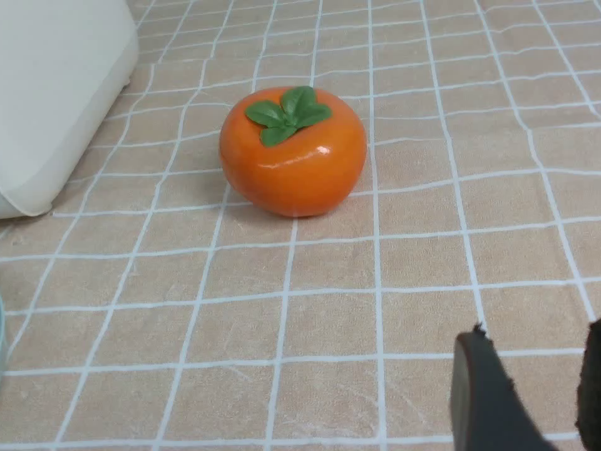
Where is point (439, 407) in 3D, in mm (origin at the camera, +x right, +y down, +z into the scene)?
(59, 77, 239)

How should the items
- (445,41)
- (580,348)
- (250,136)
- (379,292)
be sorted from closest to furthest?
(580,348) < (379,292) < (250,136) < (445,41)

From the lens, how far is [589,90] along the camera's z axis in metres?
0.392

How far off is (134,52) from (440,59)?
0.256 m

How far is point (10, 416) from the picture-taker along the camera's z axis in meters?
0.274

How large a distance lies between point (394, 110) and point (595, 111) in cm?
13.3

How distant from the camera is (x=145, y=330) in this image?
0.300m

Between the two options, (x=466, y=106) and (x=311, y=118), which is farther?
(x=466, y=106)

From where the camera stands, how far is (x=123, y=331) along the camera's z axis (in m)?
0.302

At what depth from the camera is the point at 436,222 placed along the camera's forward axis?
0.321m

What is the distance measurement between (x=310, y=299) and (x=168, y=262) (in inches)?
3.69

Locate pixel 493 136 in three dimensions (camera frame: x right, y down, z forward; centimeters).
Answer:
(12.5, -5.8, 36.9)

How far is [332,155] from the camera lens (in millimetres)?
307

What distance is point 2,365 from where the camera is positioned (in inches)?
11.29

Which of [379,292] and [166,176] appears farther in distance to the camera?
[166,176]

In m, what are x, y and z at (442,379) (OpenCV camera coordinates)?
(0.063, 0.068, 0.248)

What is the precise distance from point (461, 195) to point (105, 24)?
0.298 metres

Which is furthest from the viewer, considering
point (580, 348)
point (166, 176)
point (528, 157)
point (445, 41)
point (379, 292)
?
point (445, 41)

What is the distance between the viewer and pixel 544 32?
46.2cm

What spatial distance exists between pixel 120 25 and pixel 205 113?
0.322 ft

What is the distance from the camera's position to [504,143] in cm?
36.1

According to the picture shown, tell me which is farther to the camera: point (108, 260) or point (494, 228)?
point (108, 260)

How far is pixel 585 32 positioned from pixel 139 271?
0.386 meters
